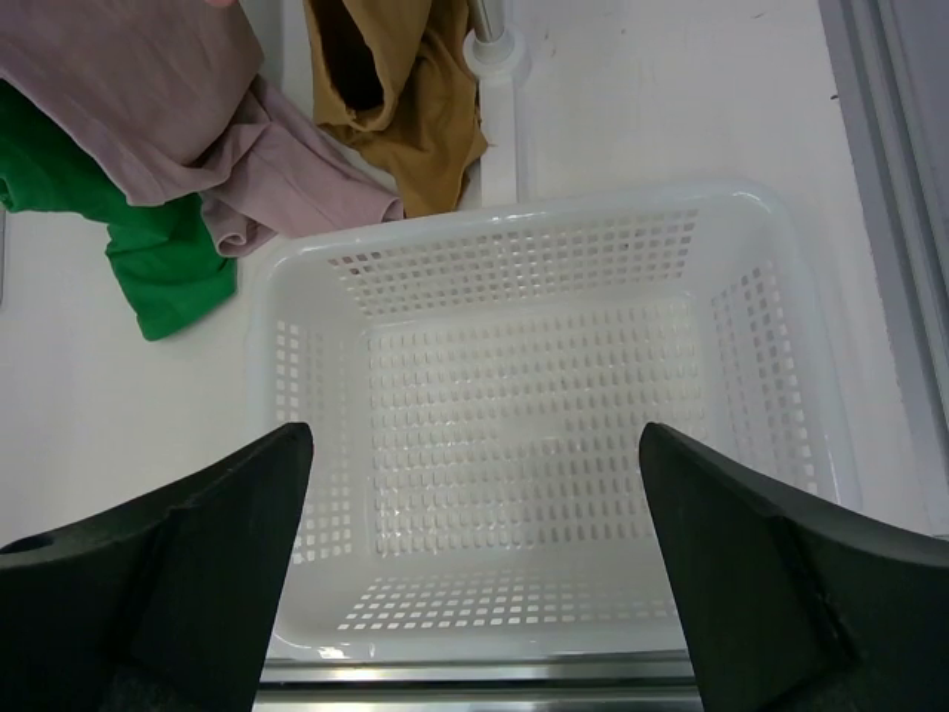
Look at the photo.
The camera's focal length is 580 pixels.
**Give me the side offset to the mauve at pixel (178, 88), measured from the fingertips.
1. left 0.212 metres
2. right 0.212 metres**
1

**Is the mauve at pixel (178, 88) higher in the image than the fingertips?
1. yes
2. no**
1

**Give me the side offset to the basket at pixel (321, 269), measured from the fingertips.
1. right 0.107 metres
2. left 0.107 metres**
2

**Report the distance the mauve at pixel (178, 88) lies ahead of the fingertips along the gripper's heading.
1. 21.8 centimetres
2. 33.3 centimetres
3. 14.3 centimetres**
2

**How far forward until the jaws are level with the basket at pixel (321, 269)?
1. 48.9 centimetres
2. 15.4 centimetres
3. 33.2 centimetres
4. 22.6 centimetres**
4

